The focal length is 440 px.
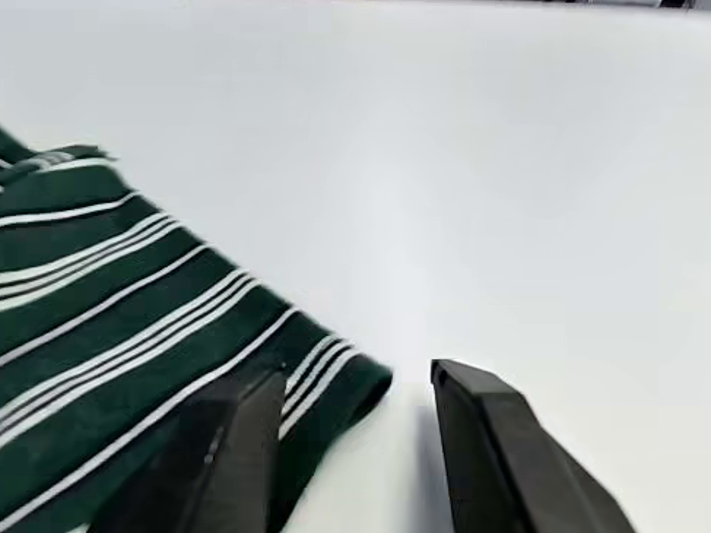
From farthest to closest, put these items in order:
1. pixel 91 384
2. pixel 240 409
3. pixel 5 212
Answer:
pixel 5 212 > pixel 91 384 > pixel 240 409

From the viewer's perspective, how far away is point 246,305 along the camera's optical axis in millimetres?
126

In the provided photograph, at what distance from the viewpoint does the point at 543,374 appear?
11.1 cm

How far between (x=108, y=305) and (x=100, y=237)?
0.104ft

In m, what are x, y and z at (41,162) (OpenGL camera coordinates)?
(-0.109, 0.035, -0.164)

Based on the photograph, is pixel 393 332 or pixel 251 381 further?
pixel 393 332

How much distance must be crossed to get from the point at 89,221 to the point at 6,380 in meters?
0.063

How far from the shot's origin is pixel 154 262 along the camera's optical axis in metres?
0.138

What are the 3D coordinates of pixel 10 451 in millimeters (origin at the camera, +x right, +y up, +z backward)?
(-73, -39, -92)

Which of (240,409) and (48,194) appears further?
(48,194)

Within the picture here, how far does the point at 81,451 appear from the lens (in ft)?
0.303

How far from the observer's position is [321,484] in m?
0.090

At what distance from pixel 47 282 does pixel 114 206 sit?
0.039m

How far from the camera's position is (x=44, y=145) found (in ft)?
0.634

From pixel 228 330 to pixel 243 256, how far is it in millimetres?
31

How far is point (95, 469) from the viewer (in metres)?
0.090

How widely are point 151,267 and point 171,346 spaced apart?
0.105 ft

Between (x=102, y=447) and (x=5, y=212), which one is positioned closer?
(x=102, y=447)

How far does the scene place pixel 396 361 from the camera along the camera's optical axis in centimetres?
11.3

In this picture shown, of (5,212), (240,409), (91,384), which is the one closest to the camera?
(240,409)

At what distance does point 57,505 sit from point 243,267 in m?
0.074

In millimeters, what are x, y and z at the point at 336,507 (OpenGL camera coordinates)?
(-4, -50, -87)

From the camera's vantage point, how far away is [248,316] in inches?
4.84
